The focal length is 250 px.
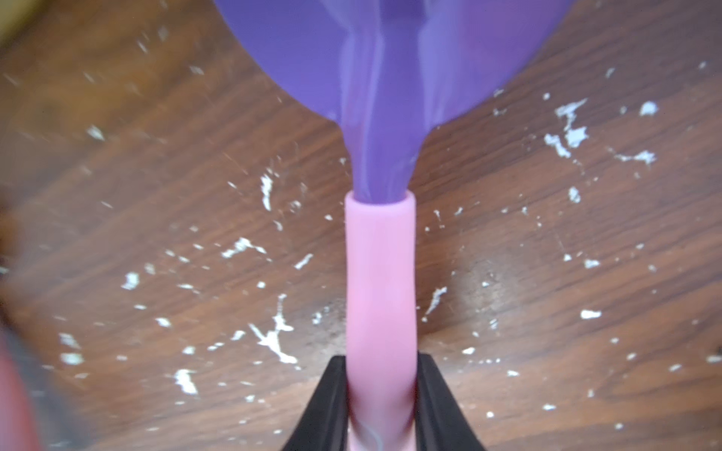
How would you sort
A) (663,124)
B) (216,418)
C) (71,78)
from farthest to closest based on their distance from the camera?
(216,418) → (71,78) → (663,124)

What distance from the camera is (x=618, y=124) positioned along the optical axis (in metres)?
0.09

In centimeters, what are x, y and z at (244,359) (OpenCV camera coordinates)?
(-6.5, 6.3, 12.9)

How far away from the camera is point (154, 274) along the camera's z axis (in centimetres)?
12.7

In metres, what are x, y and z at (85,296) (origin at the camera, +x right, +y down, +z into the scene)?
(-0.153, 0.035, 0.134)

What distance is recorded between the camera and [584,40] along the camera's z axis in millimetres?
89

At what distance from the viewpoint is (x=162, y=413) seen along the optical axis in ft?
0.47

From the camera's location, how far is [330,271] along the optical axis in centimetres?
11.5

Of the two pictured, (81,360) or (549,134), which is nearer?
(549,134)

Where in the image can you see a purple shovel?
(381, 273)

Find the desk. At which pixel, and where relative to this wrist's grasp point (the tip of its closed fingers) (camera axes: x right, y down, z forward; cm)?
(156, 195), offset (-10.3, -6.5, 2.4)

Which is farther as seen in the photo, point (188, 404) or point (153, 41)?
point (188, 404)

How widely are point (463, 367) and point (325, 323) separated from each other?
6.6cm

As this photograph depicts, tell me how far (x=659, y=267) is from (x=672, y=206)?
0.02 m

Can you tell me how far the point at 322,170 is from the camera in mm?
108

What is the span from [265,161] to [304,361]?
91 millimetres

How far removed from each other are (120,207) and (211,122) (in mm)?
63

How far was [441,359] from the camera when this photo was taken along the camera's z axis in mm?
115

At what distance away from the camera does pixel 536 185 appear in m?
0.10
